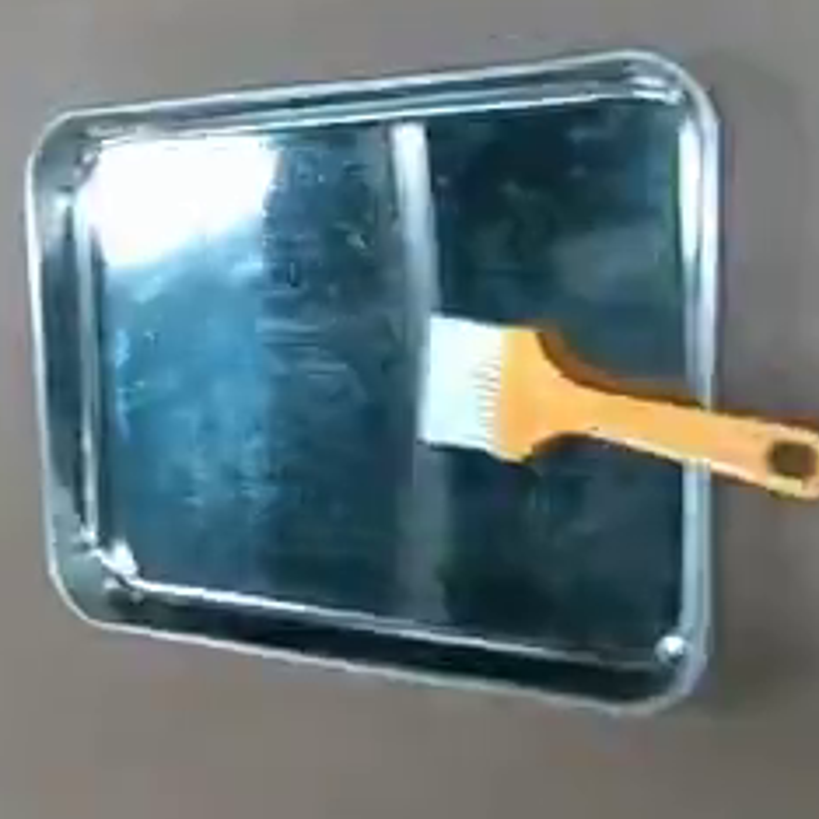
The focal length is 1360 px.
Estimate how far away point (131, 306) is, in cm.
54.0
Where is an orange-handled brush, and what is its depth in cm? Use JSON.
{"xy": [505, 397], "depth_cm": 44.8}
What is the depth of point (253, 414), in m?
0.516
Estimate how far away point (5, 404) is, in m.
0.590
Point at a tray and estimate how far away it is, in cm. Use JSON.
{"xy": [250, 253], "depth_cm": 50.6}
